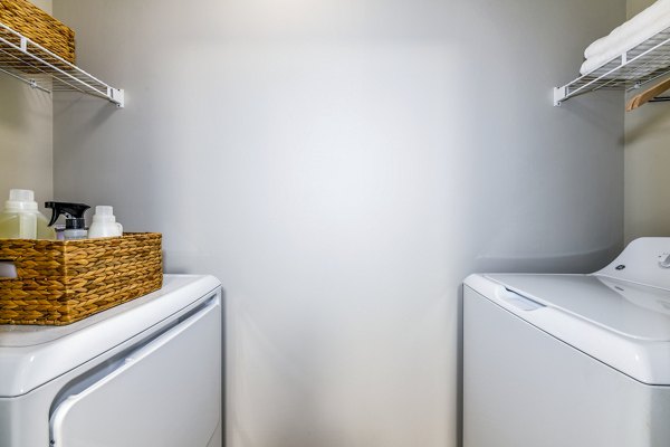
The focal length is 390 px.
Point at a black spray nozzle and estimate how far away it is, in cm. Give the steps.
Position in the image: (68, 212)
Endpoints: (45, 206), (83, 217)
Apparent size = √((83 - 45)² + (217 - 206)²) = 40 px
Real size ≈ 8.5 cm
Distance = focal length · real size / apparent size = 390 · 8.5 / 40 = 82.9 cm
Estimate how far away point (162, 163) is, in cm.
107.8
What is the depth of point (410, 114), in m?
1.07
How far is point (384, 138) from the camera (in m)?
1.07
